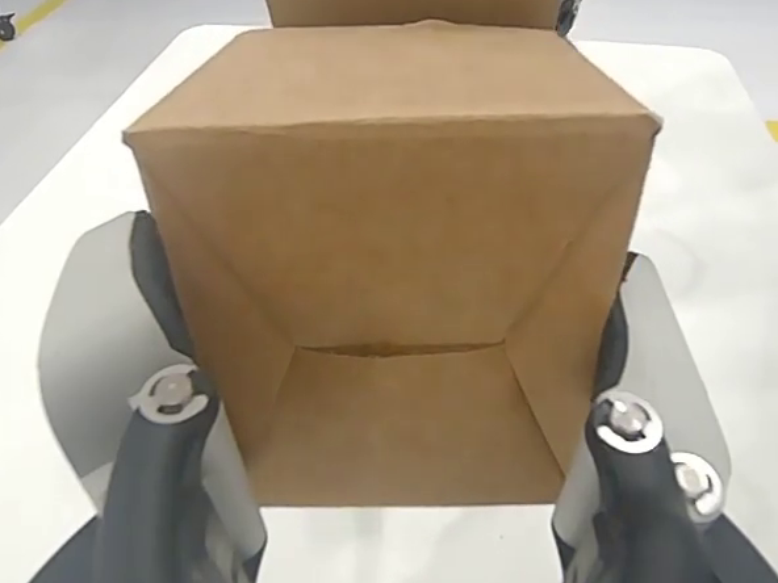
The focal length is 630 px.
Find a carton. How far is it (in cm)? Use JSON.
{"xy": [389, 193], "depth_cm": 10.0}
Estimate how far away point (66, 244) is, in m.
0.443
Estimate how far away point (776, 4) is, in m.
2.164
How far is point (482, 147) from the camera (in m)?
0.096
